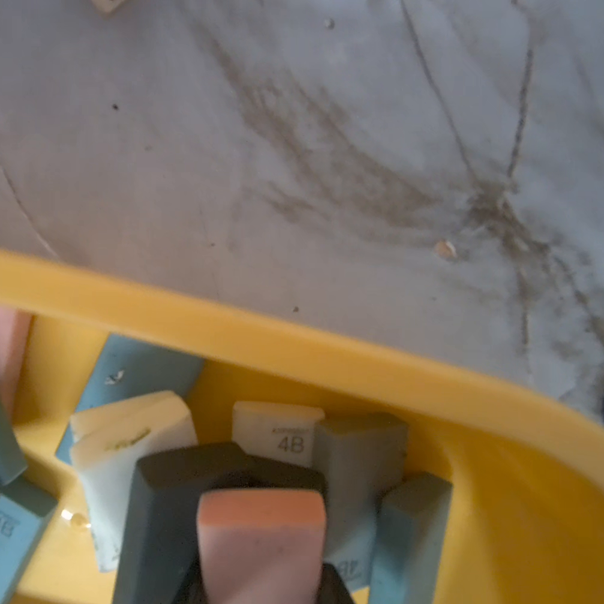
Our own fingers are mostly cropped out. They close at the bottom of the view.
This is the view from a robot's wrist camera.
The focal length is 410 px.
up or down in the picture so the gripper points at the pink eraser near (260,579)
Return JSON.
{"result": "up"}
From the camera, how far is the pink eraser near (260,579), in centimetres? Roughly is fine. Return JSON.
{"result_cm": 8}
